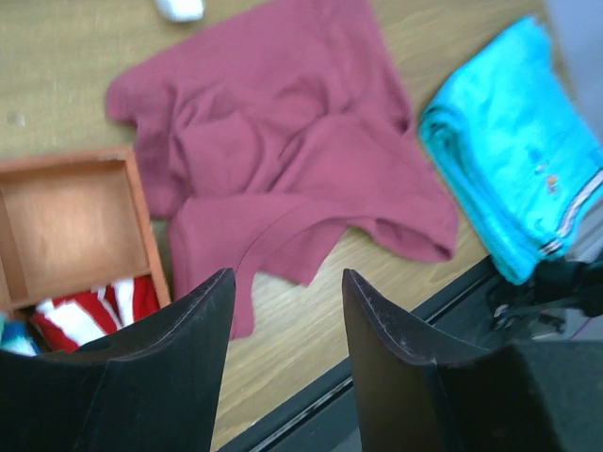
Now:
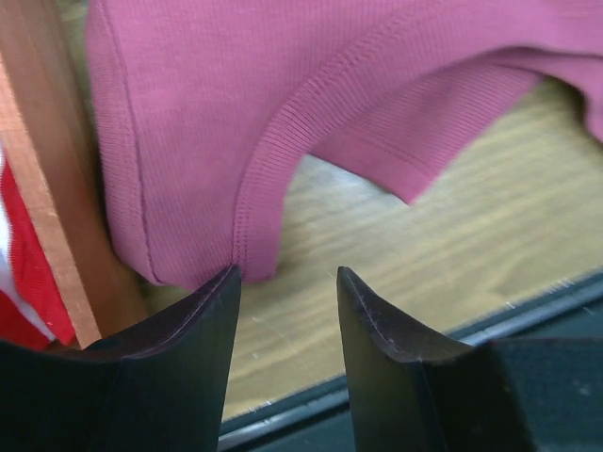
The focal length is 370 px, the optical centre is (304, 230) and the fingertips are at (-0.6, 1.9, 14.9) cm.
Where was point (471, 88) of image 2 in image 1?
[320, 233]
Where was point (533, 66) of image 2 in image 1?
[341, 222]
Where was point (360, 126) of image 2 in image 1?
[279, 254]
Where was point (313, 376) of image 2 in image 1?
[277, 399]
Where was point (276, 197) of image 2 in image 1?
[248, 289]
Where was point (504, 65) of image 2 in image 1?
[330, 223]
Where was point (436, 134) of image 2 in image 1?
[312, 253]
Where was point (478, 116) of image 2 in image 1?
[327, 244]
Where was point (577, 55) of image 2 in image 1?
[355, 217]
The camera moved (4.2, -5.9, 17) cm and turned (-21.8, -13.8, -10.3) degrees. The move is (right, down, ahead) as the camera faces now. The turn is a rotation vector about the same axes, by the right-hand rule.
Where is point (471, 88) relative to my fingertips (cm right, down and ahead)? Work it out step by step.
In image 1: (320, 233)
Lens distortion: small
Corrected for the turn = (320, 233) rotated by (21.8, 13.8, 10.3) degrees = (430, 95)
Disparity in x = 430 − 471 = -41 px
Pixels from centre = 430 − 304 = 126 px
Depth = (focal length × move right − pixels from centre × move ahead) / disparity = (370 × 4.2 − 126 × 17) / (-41) = (1554 − 2142) / (-41) = -588 / (-41) = 14.3 cm
Right of the camera = (x − centre x) × depth / focal length = (471 − 304) × 14.3 / 370 = 6.5 cm
Down from the camera = (y − centre y) × depth / focal length = (88 − 230) × 14.3 / 370 = -5.5 cm
Offset = (right, down, depth) − fingertips = (6.5, -5.5, 14.3) − (-0.6, 1.9, 14.9) = (7.1, -7.4, -0.6) cm
Would the fingertips close on that exact spot? no
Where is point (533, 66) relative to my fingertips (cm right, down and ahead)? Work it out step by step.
In image 1: (341, 222)
Lens distortion: small
Corrected for the turn = (341, 222) rotated by (21.8, 13.8, 10.3) degrees = (458, 85)
Disparity in x = 458 − 533 = -75 px
Pixels from centre = 458 − 304 = 154 px
Depth = (focal length × move right − pixels from centre × move ahead) / disparity = (370 × 4.2 − 154 × 17) / (-75) = (1554 − 2618) / (-75) = -1064 / (-75) = 14.2 cm
Right of the camera ≈ 8.9 cm
Down from the camera ≈ -6.4 cm
Offset = (right, down, depth) − fingertips = (8.9, -6.4, 14.2) − (-0.6, 1.9, 14.9) = (9.5, -8.3, -0.7) cm
Would the fingertips close on that exact spot? no
